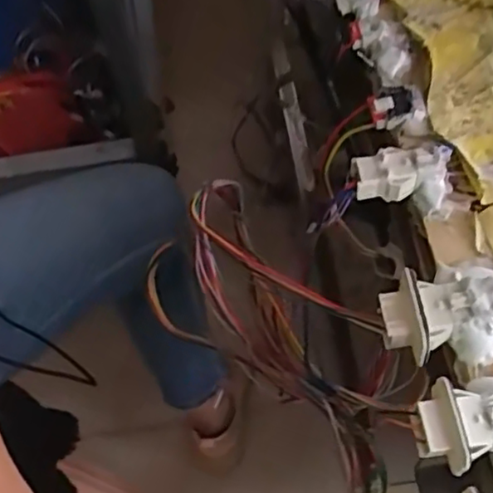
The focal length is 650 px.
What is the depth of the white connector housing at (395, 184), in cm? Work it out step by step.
Endpoints: (351, 175), (448, 175)
Physical span ~ 5.1 cm
Apparent span = 448 - 351 = 97 px
Distance from the camera = focal length * physical span / apparent span = 650 * 5.1 / 97 = 34.2 cm
